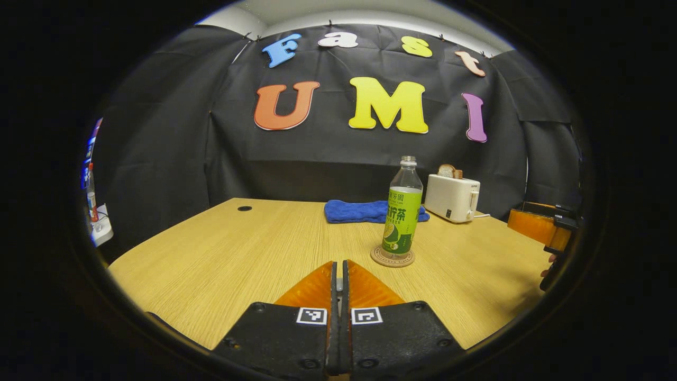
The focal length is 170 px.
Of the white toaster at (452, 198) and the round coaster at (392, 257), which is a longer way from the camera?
white toaster
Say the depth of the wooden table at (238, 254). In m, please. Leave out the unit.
0.270
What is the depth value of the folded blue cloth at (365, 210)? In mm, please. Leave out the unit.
529
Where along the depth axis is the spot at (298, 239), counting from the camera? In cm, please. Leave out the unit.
37.0
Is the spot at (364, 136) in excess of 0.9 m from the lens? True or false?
false
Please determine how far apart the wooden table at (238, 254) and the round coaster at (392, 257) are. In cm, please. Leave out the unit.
29.8
